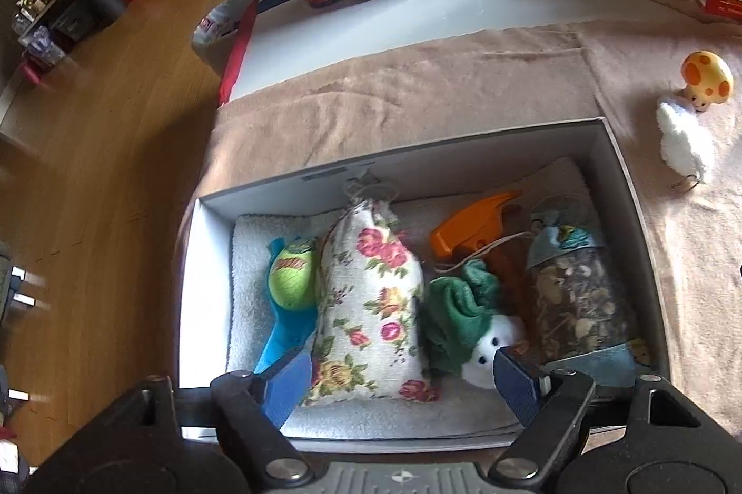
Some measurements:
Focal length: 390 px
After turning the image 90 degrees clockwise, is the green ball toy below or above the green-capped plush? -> Above
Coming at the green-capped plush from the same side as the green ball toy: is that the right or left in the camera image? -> Left
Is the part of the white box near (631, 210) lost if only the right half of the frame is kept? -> No
